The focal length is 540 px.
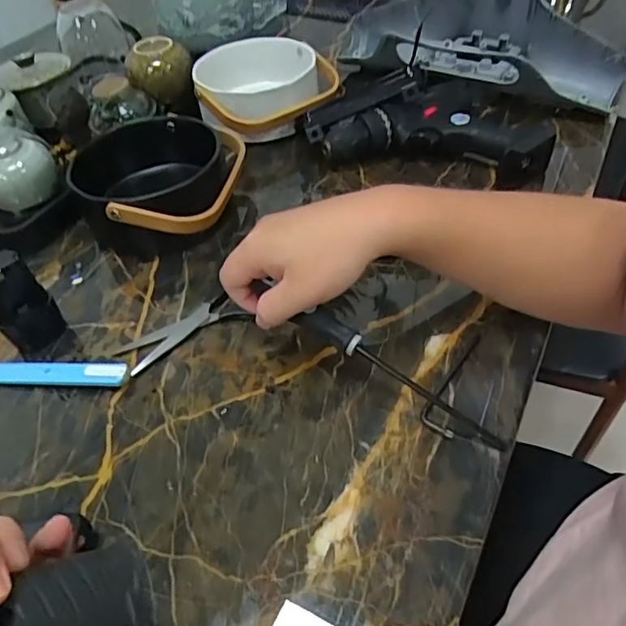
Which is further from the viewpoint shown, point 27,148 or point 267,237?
point 27,148

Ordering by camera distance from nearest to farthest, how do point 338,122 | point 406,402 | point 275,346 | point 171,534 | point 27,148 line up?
point 171,534, point 406,402, point 275,346, point 27,148, point 338,122

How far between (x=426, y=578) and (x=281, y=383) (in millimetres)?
169

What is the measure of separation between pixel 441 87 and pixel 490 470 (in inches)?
18.07

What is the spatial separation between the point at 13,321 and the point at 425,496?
1.127 ft

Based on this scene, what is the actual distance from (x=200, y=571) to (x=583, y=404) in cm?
75.1

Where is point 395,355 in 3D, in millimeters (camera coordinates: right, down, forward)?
(65, 34, 423)

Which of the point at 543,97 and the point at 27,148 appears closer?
the point at 27,148

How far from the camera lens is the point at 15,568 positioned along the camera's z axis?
7.77 inches

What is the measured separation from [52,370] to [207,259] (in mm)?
175

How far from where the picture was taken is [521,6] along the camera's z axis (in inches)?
28.75

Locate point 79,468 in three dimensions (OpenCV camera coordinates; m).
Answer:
(-0.166, 0.111, 0.382)

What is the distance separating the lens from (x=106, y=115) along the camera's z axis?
622 mm

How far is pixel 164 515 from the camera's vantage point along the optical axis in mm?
354

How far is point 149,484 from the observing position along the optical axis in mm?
370

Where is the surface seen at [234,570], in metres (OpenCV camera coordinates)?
(-0.048, 0.157, 0.327)

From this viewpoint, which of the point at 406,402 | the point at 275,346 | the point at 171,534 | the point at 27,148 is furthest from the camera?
the point at 27,148

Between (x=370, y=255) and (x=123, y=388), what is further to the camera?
(x=123, y=388)

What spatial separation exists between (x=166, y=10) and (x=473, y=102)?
0.45 meters

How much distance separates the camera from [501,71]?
0.67 metres

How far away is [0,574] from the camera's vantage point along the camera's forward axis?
182 millimetres

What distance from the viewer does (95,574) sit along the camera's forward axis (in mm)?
207

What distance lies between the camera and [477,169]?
59.0 centimetres
